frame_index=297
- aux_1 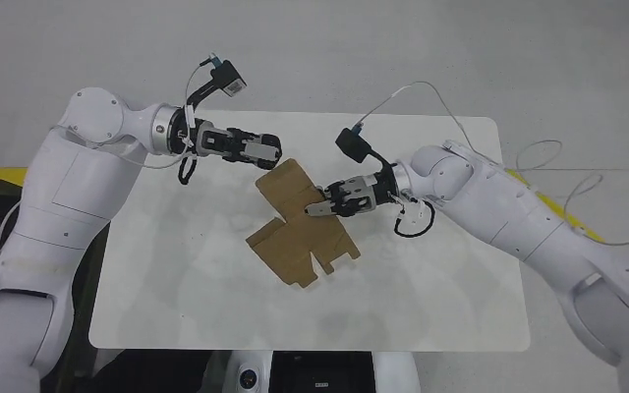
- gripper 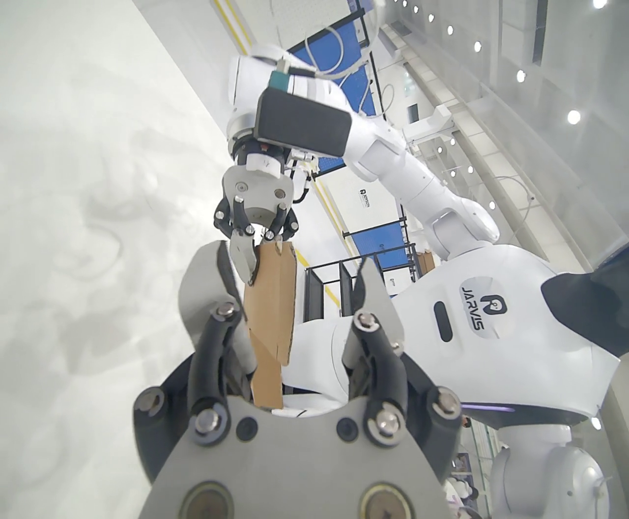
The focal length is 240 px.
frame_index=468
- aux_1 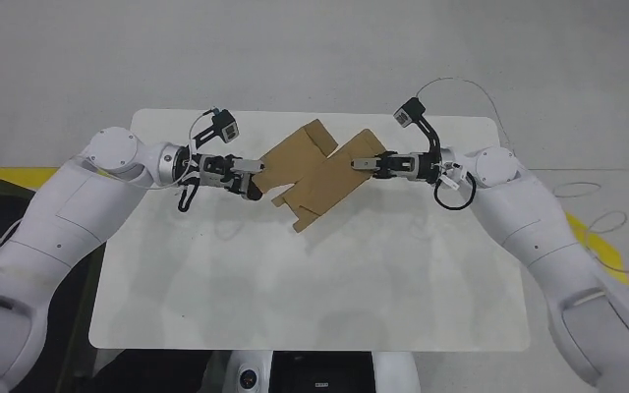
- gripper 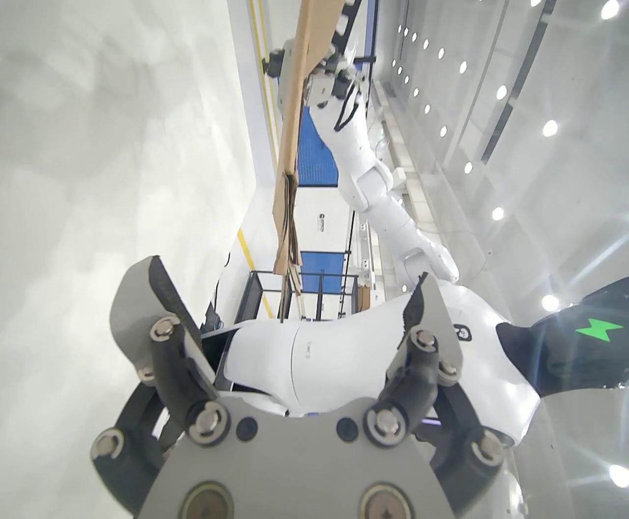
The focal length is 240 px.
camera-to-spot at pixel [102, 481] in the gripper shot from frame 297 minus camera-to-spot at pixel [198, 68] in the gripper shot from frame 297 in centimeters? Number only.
-132.0
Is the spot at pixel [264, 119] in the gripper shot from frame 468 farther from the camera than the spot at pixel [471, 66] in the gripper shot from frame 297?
no
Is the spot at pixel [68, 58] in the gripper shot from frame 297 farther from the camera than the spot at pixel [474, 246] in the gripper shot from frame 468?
no
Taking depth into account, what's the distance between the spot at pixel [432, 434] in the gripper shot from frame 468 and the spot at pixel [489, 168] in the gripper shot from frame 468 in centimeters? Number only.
479.9
